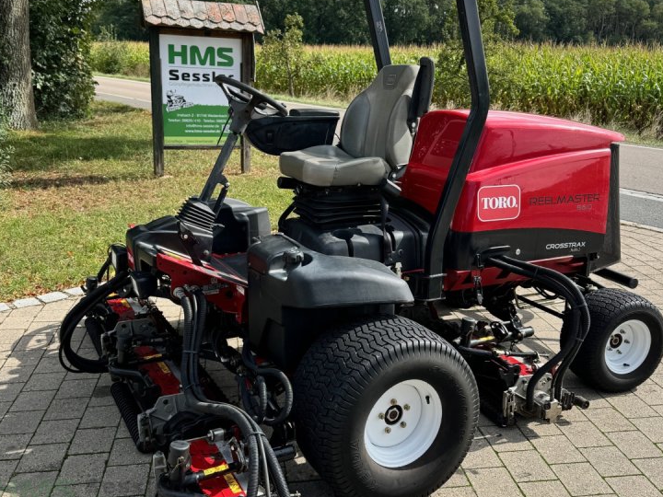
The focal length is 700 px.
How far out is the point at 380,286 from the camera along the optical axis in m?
2.74

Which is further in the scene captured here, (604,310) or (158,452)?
(604,310)

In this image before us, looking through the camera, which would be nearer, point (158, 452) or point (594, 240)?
point (158, 452)

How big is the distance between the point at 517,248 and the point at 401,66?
1077 millimetres

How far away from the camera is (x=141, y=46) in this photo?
119 feet

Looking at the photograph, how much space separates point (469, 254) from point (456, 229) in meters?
0.14

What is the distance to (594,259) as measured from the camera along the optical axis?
12.5 feet

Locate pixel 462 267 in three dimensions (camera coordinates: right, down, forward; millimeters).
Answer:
(629, 91, 3350)

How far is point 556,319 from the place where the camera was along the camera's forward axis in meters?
4.80

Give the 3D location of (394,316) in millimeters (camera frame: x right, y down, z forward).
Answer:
(258, 277, 2859)

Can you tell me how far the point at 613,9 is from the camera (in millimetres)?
39586

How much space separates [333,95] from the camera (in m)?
22.3

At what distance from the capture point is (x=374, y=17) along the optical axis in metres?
4.05

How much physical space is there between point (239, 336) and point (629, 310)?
6.45 feet

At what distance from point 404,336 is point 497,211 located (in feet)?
3.30

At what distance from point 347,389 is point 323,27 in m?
14.6

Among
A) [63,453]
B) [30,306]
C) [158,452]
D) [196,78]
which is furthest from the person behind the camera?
[196,78]

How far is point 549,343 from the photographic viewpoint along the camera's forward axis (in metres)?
4.36

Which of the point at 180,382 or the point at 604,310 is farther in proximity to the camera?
the point at 604,310

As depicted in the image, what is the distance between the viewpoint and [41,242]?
19.9 ft

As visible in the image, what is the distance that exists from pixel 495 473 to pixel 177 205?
524 cm

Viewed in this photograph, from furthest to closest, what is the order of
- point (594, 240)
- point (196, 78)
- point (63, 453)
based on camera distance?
point (196, 78) → point (594, 240) → point (63, 453)

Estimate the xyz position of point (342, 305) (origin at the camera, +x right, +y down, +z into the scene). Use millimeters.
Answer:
(40, 215, 2656)
